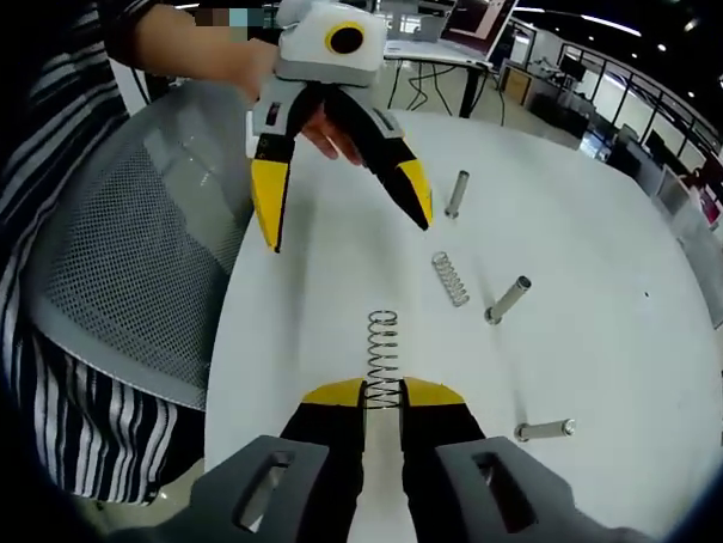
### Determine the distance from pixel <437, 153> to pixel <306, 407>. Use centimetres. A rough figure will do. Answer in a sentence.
A straight line from pixel <437, 153> to pixel <306, 407> would be 39 cm long.

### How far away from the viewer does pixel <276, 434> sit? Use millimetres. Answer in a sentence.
The depth of pixel <276, 434> is 143 mm.

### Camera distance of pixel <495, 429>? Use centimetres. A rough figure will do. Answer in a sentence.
The distance from the camera to pixel <495, 429> is 14 cm.

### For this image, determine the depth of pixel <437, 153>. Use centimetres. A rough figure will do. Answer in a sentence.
From the viewpoint of this photo, pixel <437, 153> is 36 cm away.

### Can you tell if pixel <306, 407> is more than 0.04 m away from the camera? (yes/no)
Yes.

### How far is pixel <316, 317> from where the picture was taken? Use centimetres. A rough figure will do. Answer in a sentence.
The distance from the camera to pixel <316, 317> is 20 cm.

